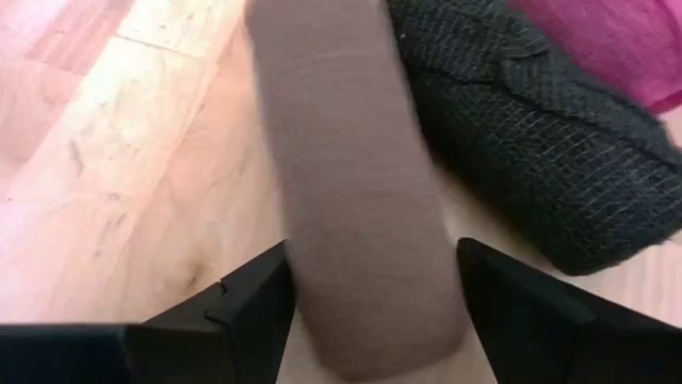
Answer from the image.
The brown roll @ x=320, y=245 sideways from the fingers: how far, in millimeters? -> left: 16 mm
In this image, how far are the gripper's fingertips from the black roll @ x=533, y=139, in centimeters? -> ~5.5 cm
